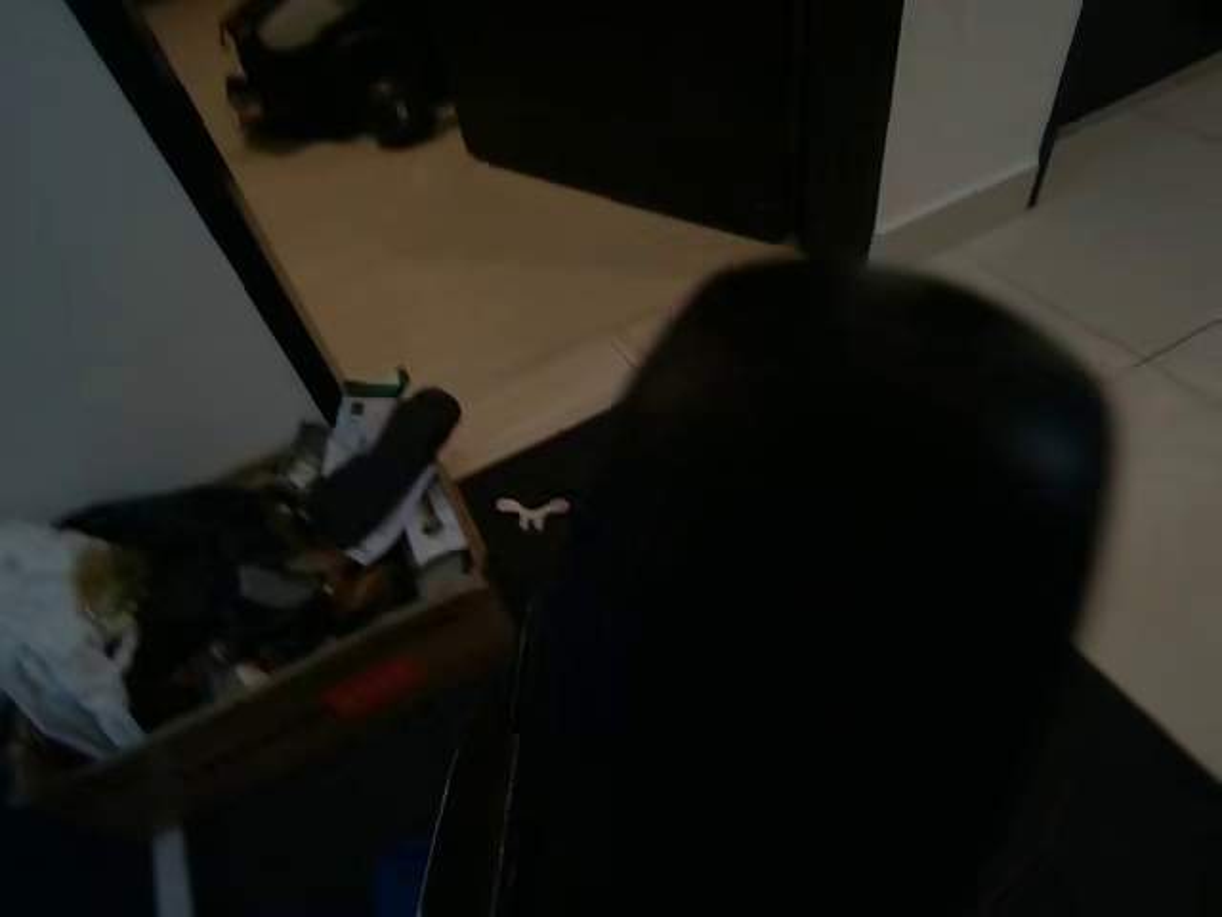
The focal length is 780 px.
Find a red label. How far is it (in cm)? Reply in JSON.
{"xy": [388, 679], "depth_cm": 76.4}
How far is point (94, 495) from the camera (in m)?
0.80
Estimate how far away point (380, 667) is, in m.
0.74
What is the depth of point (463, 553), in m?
0.80
